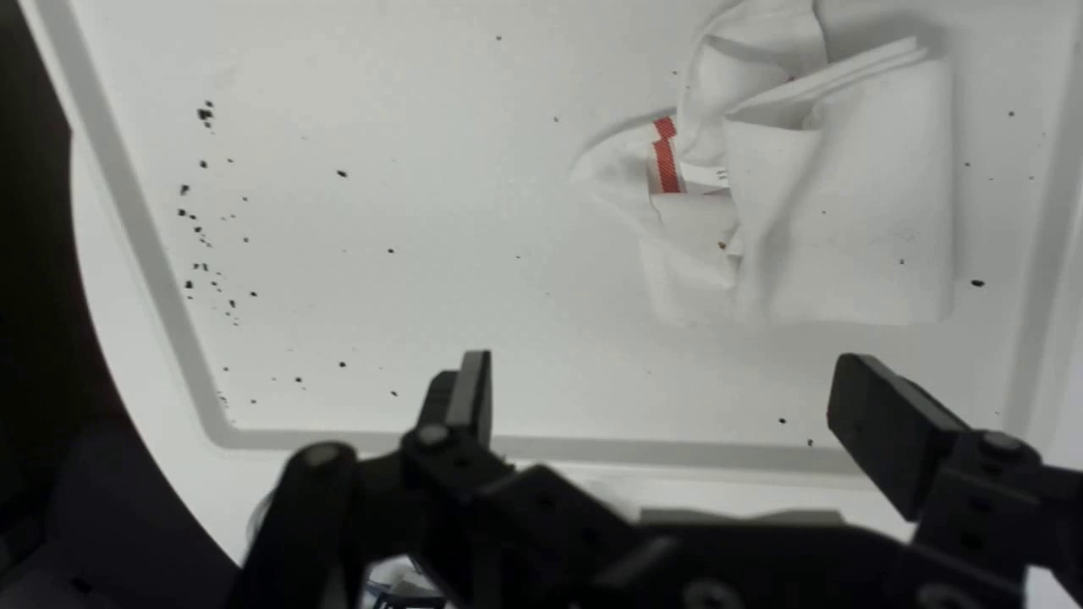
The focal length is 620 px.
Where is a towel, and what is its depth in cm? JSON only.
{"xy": [776, 187], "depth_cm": 37.7}
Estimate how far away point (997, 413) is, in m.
0.41
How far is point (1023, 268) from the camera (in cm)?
36.7
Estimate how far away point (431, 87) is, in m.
0.40
